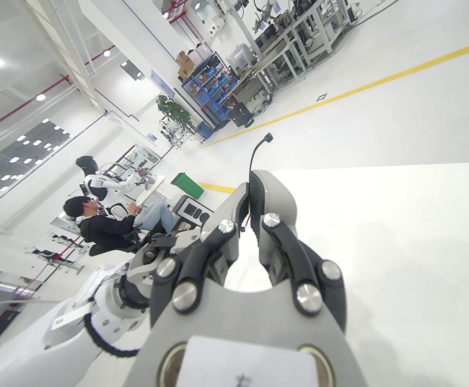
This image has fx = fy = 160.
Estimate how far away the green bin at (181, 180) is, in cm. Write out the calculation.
True size: about 46.7 cm
Edges: (176, 177), (202, 193)
Size in pixels = sqrt((202 - 176)^2 + (193 - 177)^2) = 31 px
Distance from the camera = focal length * true size / size in pixels = 160 * 46.7 / 31 = 241.0 cm
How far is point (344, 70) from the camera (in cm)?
226.3
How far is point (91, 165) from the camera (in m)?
2.076
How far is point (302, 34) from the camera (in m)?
3.118
